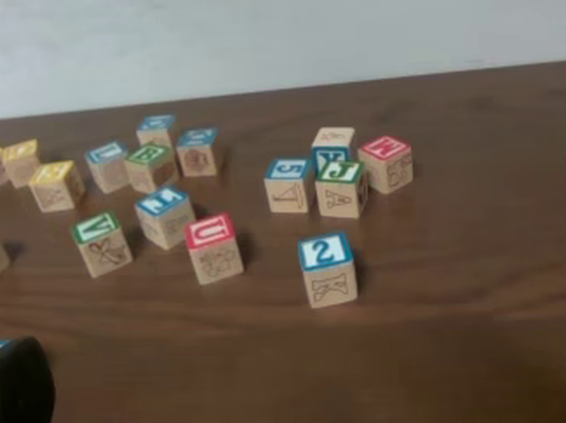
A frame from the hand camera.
| range to the cube @ (164, 211) | 39cm |
| the cube @ (164, 211) measured width | 4cm |
